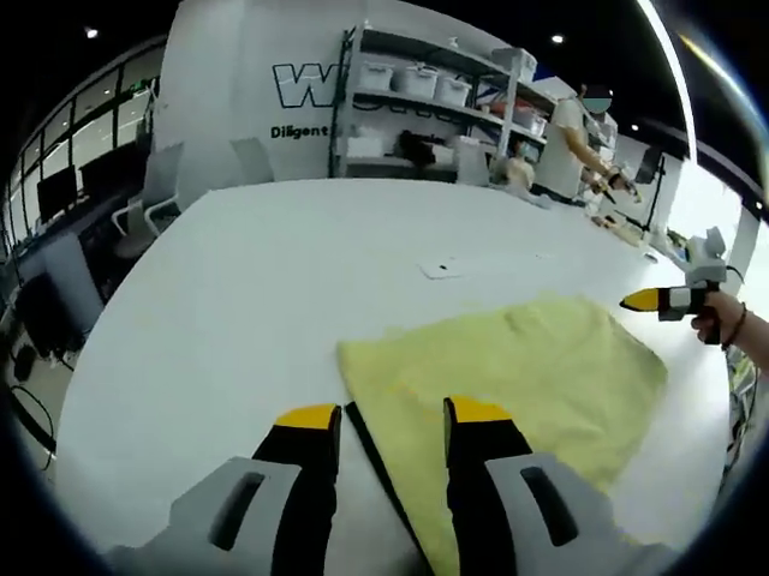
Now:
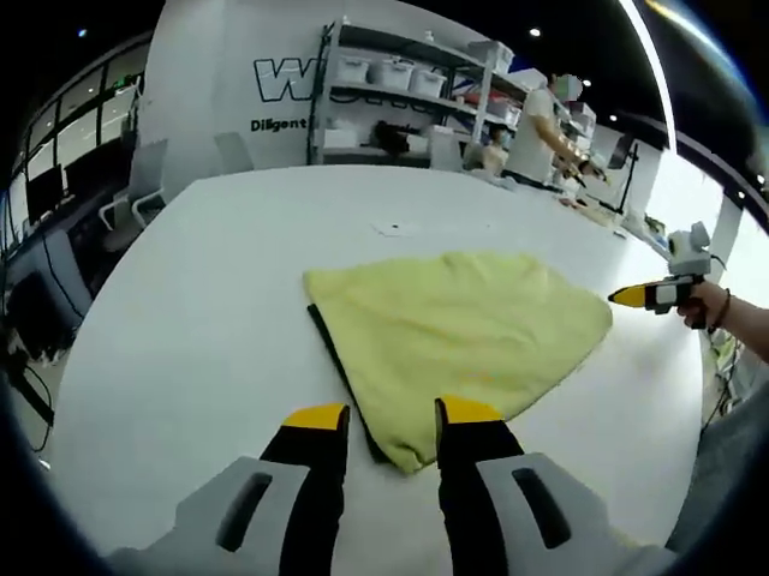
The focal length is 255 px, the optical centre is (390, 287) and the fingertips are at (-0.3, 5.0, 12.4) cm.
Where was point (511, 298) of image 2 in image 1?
[578, 366]
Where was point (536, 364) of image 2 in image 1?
[605, 454]
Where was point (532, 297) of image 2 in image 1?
[599, 362]
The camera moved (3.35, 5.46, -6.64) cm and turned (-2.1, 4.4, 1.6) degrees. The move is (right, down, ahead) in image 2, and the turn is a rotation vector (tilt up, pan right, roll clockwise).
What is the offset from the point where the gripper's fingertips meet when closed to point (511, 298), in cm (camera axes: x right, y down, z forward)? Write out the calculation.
In image 1: (578, 366)
Lens distortion: too large to triangulate
Depth ≈ 27.7 cm
Right of the camera ≈ 14.3 cm
Down from the camera ≈ 1.3 cm
Offset = (right, down, depth) - fingertips = (14.3, 1.3, 27.7) - (-0.3, 5.0, 12.4) = (14.6, -3.7, 15.3) cm
Is that point where the fingertips would close? no
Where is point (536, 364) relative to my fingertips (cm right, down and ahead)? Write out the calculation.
In image 1: (605, 454)
Lens distortion: too large to triangulate
Depth ≈ 19.5 cm
Right of the camera ≈ 13.2 cm
Down from the camera ≈ 6.9 cm
Offset = (right, down, depth) - fingertips = (13.2, 6.9, 19.5) - (-0.3, 5.0, 12.4) = (13.5, 1.9, 7.1) cm
Is that point where the fingertips would close? no
